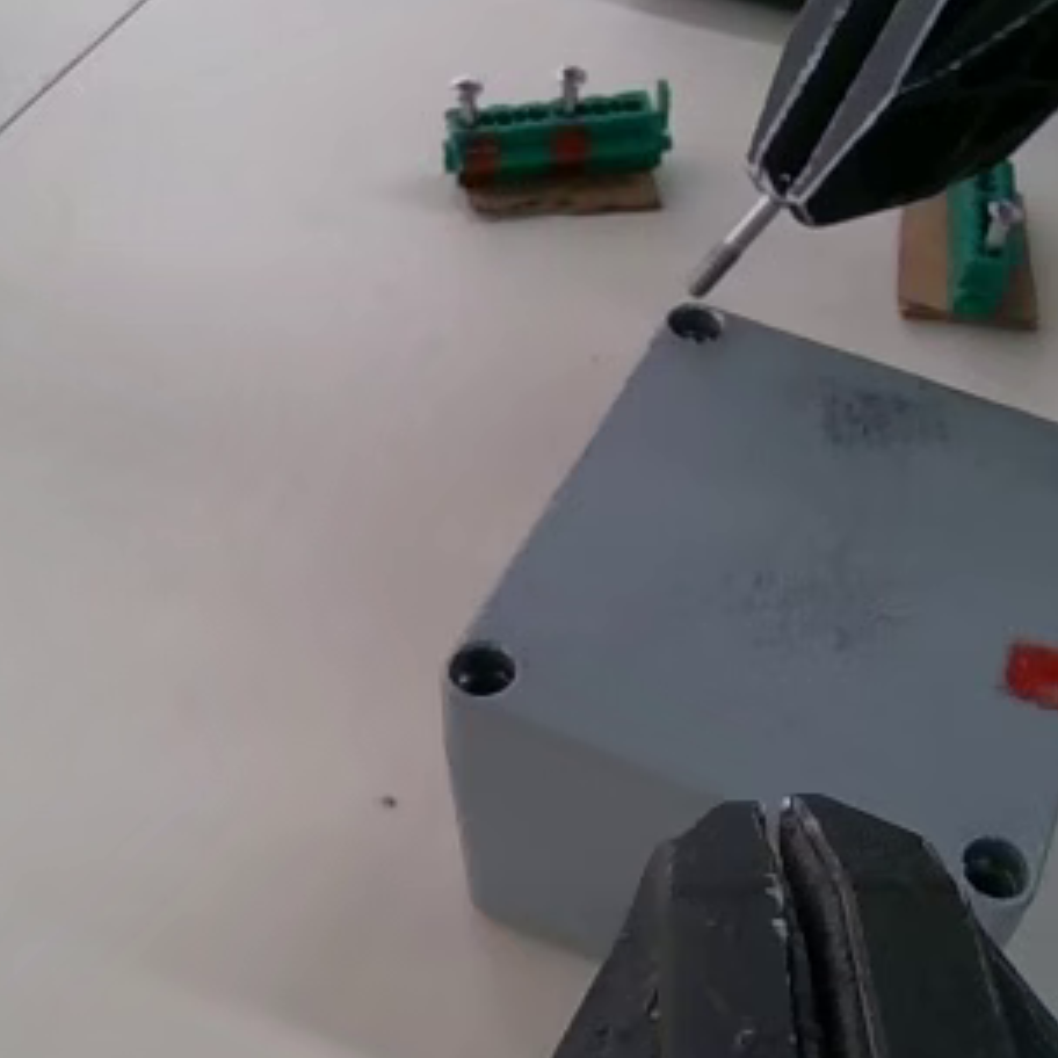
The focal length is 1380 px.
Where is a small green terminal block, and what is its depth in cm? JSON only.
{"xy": [582, 130], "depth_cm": 28.5}
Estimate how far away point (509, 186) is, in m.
0.294
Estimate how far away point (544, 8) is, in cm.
34.2
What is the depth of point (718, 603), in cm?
16.3
